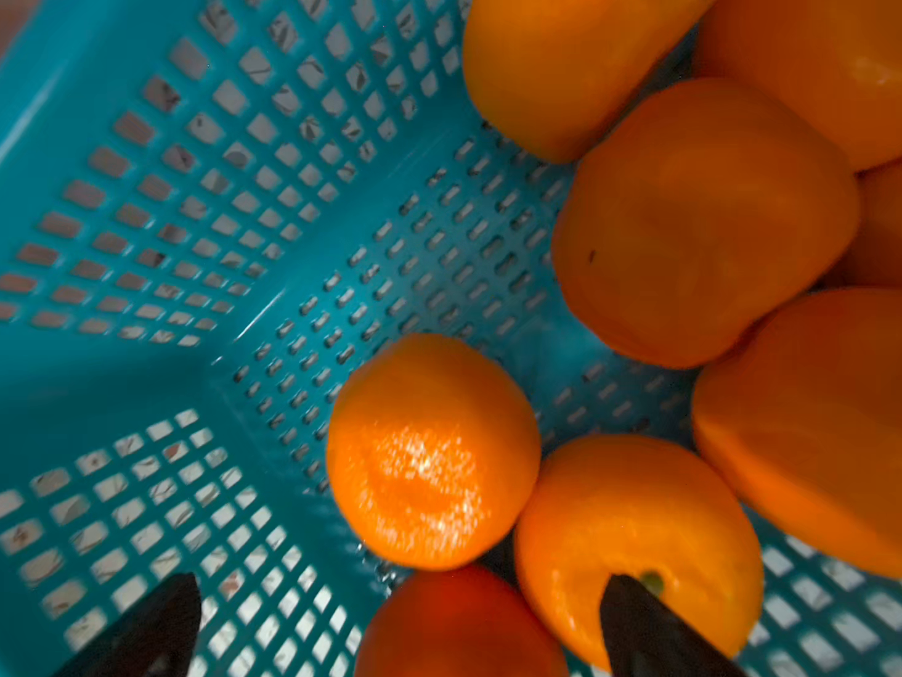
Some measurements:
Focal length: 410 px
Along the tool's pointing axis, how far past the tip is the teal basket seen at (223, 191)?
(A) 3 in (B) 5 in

(A)

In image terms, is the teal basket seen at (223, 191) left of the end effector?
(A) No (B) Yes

(B)

